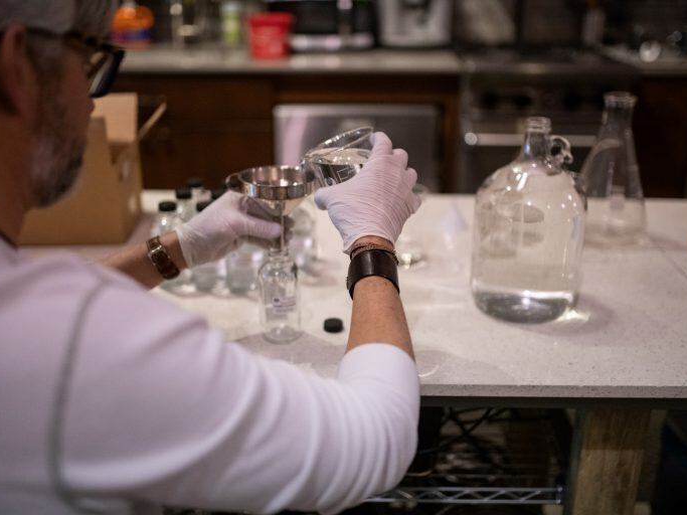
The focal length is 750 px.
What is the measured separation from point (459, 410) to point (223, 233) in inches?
31.0

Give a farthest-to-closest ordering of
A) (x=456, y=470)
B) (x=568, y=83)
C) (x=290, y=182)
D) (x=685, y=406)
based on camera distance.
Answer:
(x=568, y=83)
(x=456, y=470)
(x=290, y=182)
(x=685, y=406)

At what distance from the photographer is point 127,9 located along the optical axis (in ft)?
11.9

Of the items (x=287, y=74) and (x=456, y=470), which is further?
(x=287, y=74)

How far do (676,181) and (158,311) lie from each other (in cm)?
330

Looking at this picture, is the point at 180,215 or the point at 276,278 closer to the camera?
the point at 276,278

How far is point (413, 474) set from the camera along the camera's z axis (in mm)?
1391

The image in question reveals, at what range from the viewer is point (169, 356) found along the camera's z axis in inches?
26.3

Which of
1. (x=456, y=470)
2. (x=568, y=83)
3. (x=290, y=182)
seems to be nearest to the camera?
(x=290, y=182)

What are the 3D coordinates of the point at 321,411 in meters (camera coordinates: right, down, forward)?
(-0.02, 0.15, 0.75)

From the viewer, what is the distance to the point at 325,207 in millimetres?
1168

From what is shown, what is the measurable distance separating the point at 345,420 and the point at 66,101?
0.44 m

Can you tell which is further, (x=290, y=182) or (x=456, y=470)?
(x=456, y=470)

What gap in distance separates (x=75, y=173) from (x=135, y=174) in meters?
0.89

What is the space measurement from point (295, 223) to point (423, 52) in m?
2.44

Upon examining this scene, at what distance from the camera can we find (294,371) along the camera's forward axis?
0.78 metres

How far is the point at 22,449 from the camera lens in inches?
25.3

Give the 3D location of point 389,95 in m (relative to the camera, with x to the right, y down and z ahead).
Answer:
(0.21, -0.72, 3.37)

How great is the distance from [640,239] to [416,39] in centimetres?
230

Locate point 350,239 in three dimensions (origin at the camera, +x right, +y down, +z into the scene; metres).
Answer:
(0.01, -0.03, 1.07)

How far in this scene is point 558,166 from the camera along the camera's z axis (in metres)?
1.39

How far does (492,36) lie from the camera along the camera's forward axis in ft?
12.9

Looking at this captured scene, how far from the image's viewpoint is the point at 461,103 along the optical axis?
336cm
